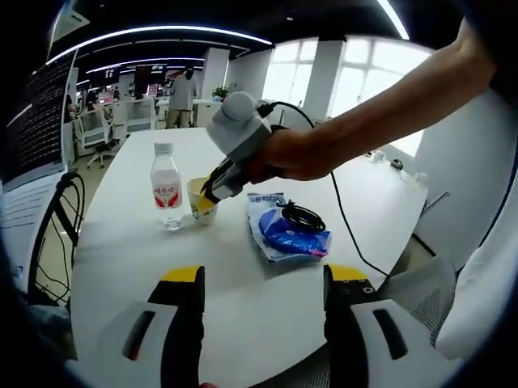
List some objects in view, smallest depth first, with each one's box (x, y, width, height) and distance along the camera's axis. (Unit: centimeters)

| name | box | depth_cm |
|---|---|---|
| coiled black cable | [257, 101, 132, 178] | 20.6 |
| clear plastic water bottle | [151, 143, 32, 88] | 24.5 |
| blue plastic snack bag | [247, 193, 84, 70] | 31.8 |
| paper cup | [187, 178, 31, 48] | 32.5 |
| coiled black cable | [278, 200, 48, 32] | 41.0 |
| white office chair | [125, 99, 31, 36] | 186.1 |
| computer monitor | [134, 65, 32, 20] | 200.4 |
| green potted plant | [212, 86, 17, 16] | 328.4 |

